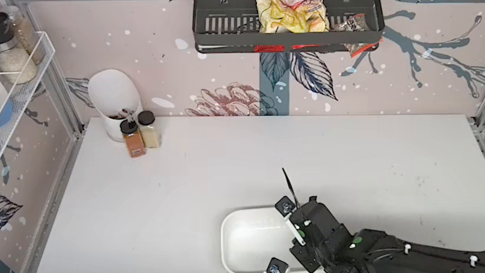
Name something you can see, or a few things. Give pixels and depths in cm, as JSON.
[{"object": "brown spice bottle", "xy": [136, 146], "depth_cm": 112.9}, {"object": "yellow spice bottle", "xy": [148, 127], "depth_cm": 112.1}, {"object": "white utensil holder cup", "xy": [113, 93], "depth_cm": 112.9}]
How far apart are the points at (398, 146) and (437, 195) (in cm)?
17.8
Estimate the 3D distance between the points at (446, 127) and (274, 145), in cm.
50.0
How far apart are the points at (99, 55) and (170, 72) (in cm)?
18.7
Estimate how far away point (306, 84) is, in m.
1.208
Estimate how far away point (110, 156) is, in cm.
117.5
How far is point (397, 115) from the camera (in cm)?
126.6
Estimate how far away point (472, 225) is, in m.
1.021
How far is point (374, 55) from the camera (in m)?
1.147
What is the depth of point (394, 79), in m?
1.200
